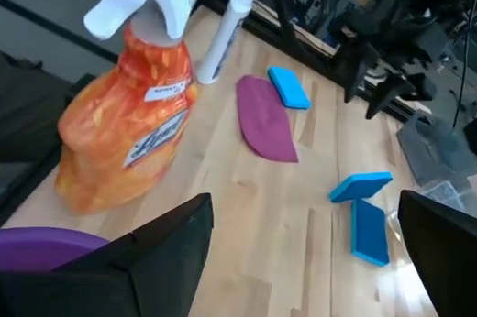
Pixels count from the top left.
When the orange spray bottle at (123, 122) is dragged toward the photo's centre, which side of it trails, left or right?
left
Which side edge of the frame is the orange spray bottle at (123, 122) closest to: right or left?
left
